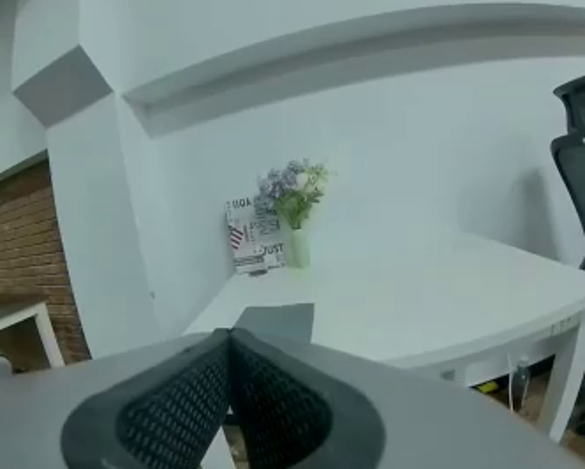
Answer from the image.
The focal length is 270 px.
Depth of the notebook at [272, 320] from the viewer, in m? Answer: about 0.528 m
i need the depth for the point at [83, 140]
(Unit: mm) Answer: about 732 mm
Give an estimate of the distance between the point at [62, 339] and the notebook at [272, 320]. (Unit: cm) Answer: about 145.3 cm
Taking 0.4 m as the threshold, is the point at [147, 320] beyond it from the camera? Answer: yes
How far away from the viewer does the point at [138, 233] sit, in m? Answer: about 0.783 m
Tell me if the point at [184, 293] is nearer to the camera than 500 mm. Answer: no
